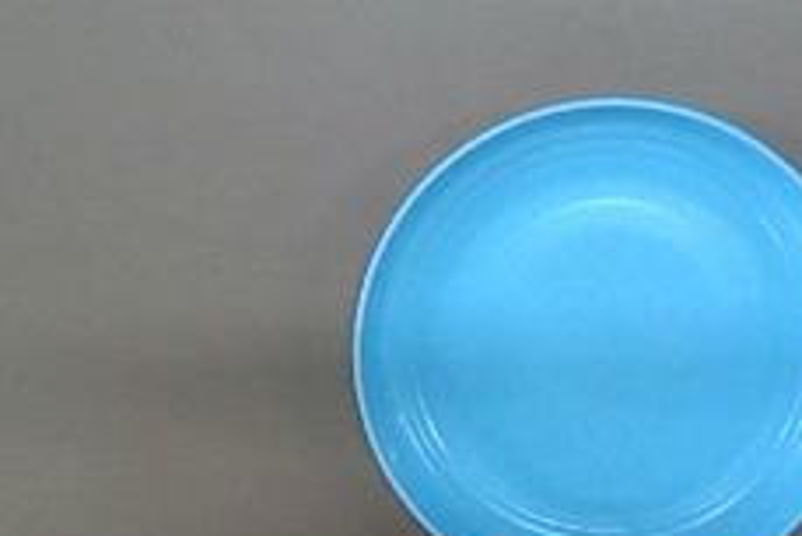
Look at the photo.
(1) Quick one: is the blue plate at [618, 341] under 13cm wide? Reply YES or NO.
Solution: NO
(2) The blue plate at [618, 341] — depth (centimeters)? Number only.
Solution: 53.4
